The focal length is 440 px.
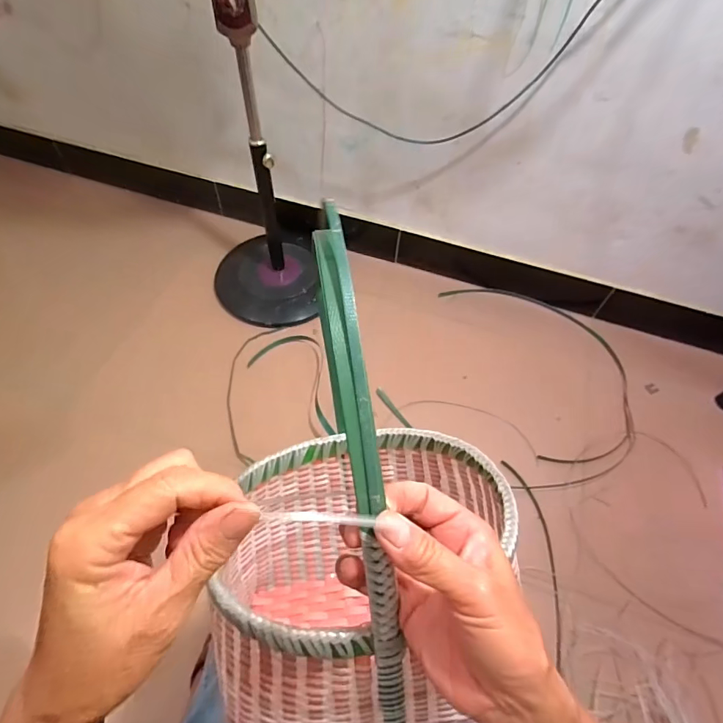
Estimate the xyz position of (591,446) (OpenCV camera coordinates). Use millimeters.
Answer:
(539, 199, 1023)

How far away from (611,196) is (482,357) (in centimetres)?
47.8

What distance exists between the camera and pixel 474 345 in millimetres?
1198

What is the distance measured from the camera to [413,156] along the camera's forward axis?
107.6 centimetres

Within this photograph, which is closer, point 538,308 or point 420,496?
point 420,496

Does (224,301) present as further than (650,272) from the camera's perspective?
Yes

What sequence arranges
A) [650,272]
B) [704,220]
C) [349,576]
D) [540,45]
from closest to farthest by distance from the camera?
1. [349,576]
2. [540,45]
3. [704,220]
4. [650,272]

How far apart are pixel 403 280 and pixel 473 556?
1.104 meters

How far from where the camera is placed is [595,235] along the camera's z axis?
107.2cm

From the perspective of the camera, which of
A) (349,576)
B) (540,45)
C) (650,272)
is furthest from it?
(650,272)

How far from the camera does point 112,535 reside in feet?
0.581

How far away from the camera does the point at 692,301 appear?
1.082 metres

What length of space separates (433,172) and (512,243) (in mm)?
275

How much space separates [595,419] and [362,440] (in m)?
1.009

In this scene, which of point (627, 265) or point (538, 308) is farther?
point (538, 308)

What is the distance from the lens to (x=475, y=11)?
0.823 metres

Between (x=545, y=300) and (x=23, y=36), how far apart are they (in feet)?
5.226

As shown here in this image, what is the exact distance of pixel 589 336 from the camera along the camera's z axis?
1.189 meters

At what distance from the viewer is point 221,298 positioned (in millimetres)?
1266

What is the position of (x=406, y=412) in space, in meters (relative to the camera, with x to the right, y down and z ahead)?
(0.108, 0.123, 1.049)

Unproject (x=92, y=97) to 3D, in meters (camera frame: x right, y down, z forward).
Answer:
(-0.768, -0.753, 1.247)

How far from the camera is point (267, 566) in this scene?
1.587ft

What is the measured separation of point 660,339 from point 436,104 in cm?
82.1
